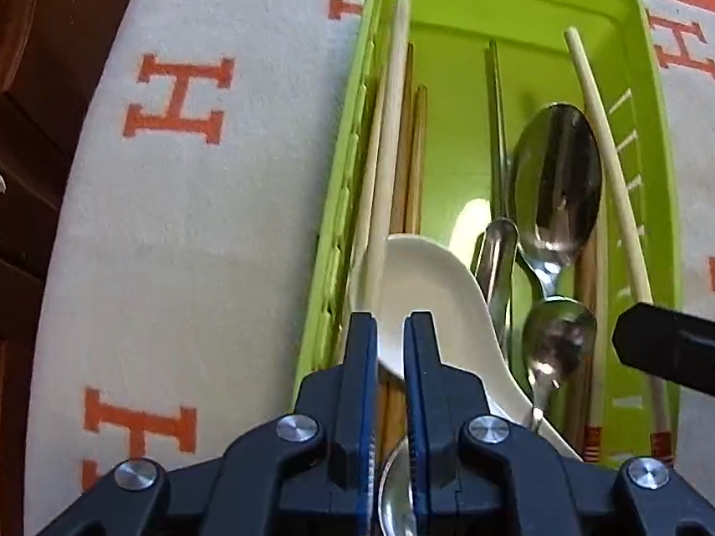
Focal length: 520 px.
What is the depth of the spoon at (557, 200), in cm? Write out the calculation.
Real span ≈ 6.3 cm
Opposite edges: (552, 104), (561, 273)
Span in pixels = sqrt((561 - 552)^2 + (273 - 104)^2) = 169 px
Distance = focal length * real span / span in pixels = 520 * 6.3 / 169 = 19.4 cm
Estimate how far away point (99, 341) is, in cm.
17.0
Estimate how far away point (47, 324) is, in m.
0.17
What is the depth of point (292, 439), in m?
0.08
